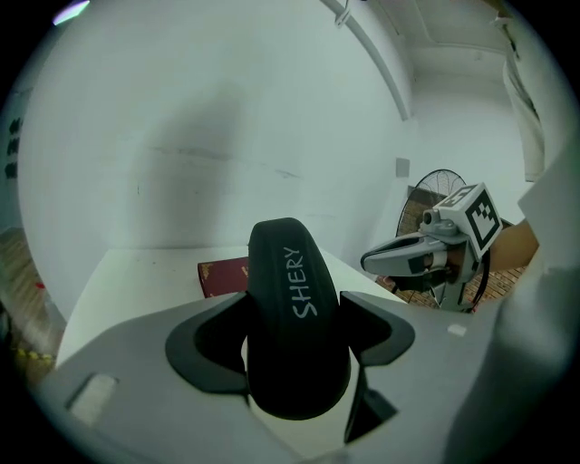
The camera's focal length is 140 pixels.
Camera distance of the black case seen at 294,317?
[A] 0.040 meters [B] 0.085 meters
B
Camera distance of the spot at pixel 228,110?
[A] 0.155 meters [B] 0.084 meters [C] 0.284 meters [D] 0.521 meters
C
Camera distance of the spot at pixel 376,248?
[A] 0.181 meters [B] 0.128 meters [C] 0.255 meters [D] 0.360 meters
A
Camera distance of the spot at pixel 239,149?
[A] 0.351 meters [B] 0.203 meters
A
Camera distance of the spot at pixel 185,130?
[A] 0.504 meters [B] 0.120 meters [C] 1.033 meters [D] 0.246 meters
D
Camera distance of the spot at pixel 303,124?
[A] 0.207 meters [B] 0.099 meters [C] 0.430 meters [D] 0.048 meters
C
